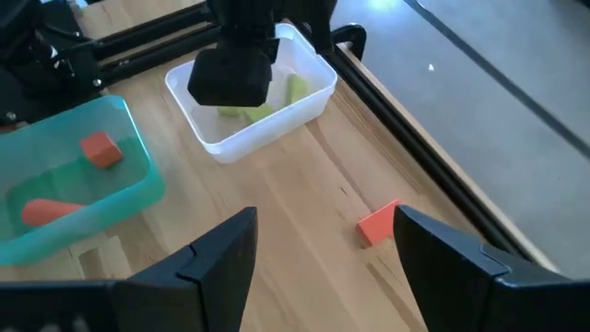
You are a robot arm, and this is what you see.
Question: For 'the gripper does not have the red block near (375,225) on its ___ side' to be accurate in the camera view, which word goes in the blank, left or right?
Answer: left

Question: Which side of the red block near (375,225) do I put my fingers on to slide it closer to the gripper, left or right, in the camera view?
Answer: right

